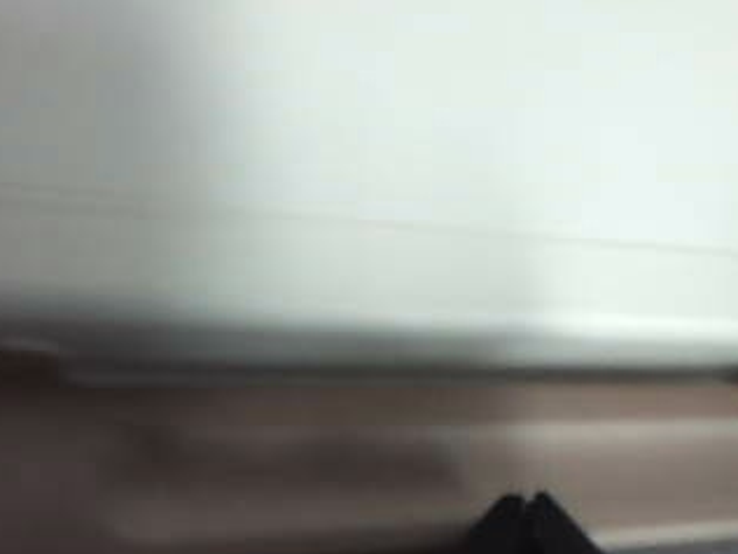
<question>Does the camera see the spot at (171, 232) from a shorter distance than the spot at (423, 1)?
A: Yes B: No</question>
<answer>A</answer>
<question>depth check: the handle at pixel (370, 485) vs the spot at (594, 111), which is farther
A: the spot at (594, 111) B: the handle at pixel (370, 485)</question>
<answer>A</answer>
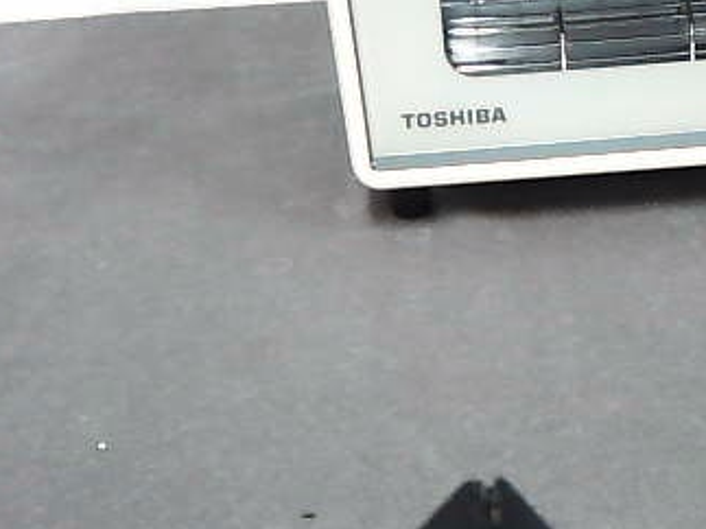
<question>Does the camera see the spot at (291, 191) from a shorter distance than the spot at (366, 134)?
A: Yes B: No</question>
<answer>B</answer>
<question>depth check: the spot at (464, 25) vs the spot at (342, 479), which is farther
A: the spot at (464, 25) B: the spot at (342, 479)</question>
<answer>A</answer>
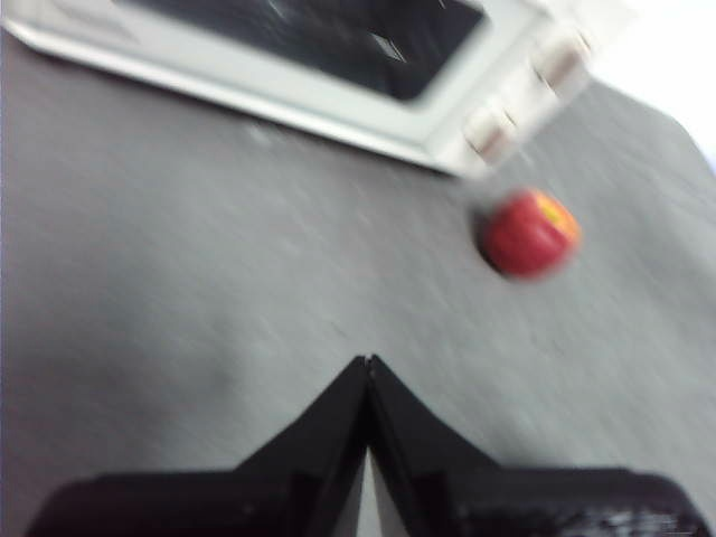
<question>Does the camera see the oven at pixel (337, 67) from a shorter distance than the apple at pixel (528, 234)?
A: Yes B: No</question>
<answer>A</answer>
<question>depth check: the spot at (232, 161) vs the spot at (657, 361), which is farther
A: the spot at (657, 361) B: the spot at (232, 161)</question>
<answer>A</answer>
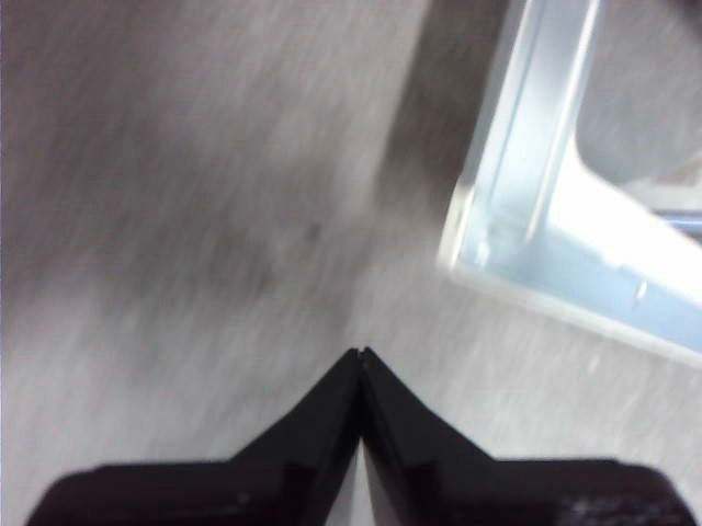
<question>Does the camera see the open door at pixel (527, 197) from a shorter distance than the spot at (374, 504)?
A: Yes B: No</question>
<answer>B</answer>
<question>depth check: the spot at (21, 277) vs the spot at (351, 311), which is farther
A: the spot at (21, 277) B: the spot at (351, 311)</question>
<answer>B</answer>
